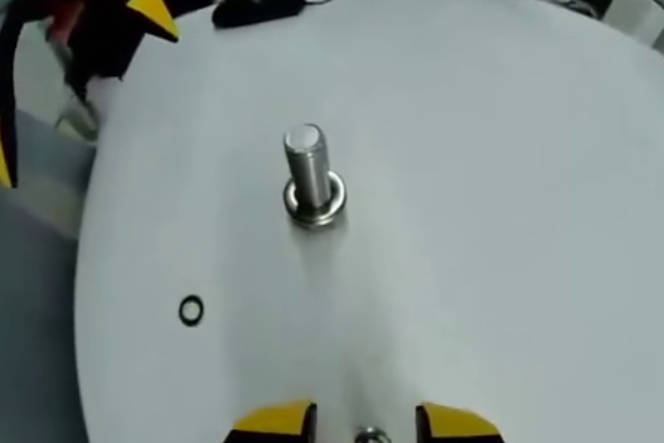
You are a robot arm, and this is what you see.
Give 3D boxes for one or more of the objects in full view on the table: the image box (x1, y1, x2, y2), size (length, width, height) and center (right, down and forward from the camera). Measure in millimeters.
1. large silver bolt: [283, 124, 347, 227]; [35, 24, 68]; [-10, -17, 165] mm

